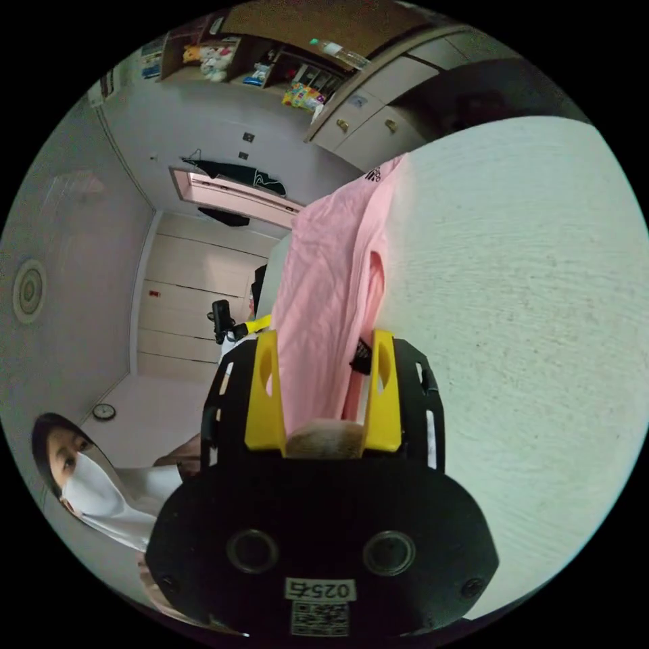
- The spot at x=462, y=412 and the spot at x=262, y=202: how much farther off is the second one? Give it in m.
- 2.01 metres
- At what distance from the camera does the spot at x=307, y=360 appear? Give it in m.
- 0.26 metres
- Work out how far the spot at x=382, y=409 is from the camera's viewpoint. Give it in m.
- 0.07 metres
- Is the separation between the spot at x=494, y=365 and the camera under 0.17 metres? Answer yes or no.
- yes
- checking depth order, the spot at x=234, y=388 or the spot at x=180, y=322 nearer the camera?
- the spot at x=234, y=388
- Checking: how far is the spot at x=180, y=322 from the spot at x=462, y=412? Give it in m.
- 3.21 metres
